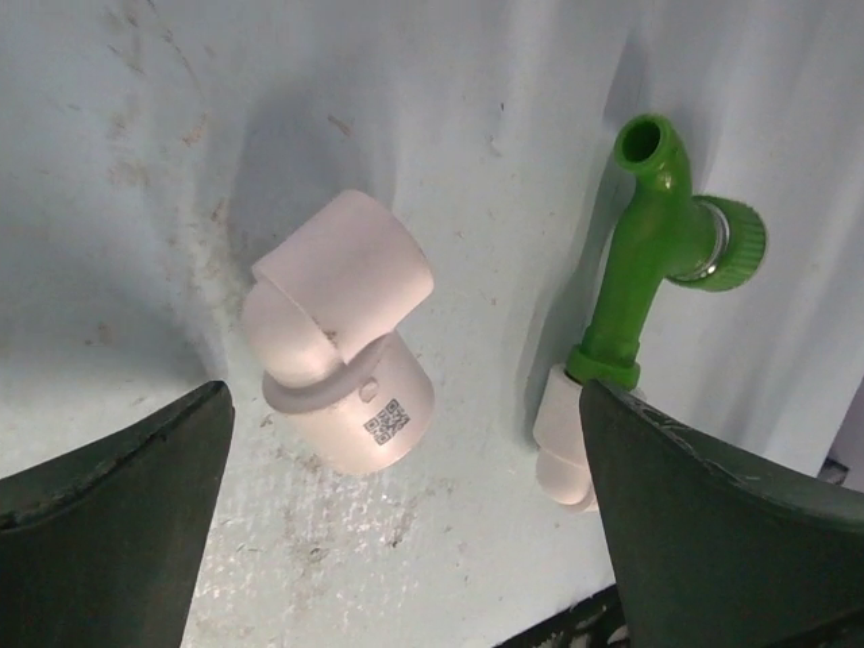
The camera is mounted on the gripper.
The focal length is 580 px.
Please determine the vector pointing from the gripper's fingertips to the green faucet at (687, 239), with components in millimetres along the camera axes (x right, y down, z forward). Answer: (99, -48, 57)
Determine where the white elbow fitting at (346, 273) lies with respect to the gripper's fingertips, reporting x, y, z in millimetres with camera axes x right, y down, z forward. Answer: (-13, -29, -22)
